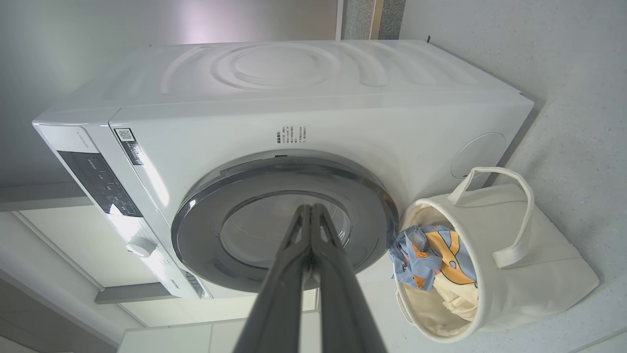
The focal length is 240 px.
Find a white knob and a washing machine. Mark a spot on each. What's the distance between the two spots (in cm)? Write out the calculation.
White knob: pixel (140, 245), depth ≈ 51.5 cm
Washing machine: pixel (221, 134), depth ≈ 36.8 cm
Offset across the image ≈ 31.7 cm
Depth offset = 51.5 − 36.8 = 14.7 cm
Total distance = √(offset across the image² + depth offset²) = √(31.7² + 14.7²) = 34.9 cm
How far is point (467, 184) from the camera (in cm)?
40.2
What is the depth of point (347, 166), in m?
0.401
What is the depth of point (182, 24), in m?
1.004
